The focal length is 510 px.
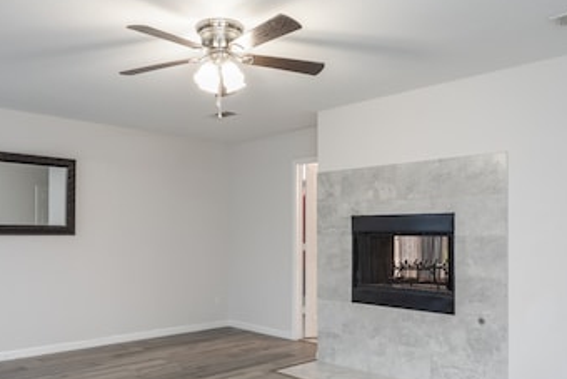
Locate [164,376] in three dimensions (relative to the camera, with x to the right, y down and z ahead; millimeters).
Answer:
(-1045, 1633, 4299)

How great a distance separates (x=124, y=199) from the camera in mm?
5828

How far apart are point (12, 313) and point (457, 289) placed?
4.16m

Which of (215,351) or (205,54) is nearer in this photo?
(205,54)

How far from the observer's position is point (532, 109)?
3.76 meters

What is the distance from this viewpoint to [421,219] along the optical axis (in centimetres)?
430

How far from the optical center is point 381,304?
4517 mm

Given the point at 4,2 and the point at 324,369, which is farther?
the point at 324,369

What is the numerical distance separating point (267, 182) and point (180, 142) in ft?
3.95

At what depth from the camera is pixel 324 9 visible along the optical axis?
111 inches

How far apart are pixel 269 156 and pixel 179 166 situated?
1.14 m

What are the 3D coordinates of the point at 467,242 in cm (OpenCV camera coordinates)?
(141, 42, 401)

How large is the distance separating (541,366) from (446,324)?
2.36 feet

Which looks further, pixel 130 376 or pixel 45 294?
pixel 45 294

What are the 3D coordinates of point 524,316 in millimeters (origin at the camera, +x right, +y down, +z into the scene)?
(1703, 910, 3680)

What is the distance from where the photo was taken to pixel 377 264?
470cm

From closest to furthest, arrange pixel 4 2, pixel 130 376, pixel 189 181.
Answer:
pixel 4 2, pixel 130 376, pixel 189 181

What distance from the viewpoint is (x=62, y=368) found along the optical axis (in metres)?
4.51

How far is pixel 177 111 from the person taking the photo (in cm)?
503

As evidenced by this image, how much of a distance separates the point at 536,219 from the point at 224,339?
362 cm

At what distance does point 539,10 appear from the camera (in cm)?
291

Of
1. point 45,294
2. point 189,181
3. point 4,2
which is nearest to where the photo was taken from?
point 4,2

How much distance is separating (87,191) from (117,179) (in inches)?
15.4
